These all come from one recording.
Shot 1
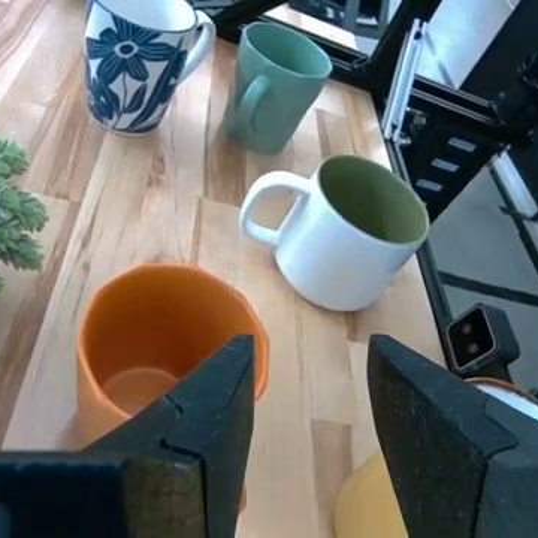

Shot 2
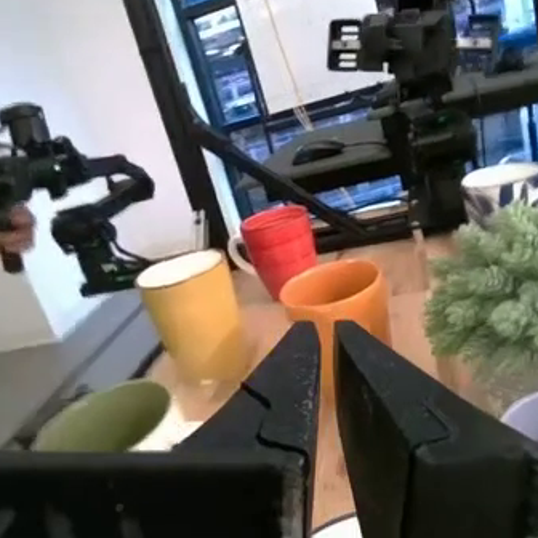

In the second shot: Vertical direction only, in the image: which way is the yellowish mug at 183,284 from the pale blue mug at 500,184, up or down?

down

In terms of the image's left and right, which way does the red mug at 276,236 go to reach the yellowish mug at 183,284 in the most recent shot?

left

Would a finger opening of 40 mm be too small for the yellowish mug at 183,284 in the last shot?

Yes.

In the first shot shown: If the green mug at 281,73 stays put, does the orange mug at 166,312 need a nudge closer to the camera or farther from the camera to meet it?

farther

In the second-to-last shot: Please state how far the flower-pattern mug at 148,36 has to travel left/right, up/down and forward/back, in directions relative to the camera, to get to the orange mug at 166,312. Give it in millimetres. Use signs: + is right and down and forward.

[37, 202, -101]

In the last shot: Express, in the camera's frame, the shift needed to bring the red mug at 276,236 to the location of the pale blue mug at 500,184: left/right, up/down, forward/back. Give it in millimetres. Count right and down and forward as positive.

[223, -48, -109]

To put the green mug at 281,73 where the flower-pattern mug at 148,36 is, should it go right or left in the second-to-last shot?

left

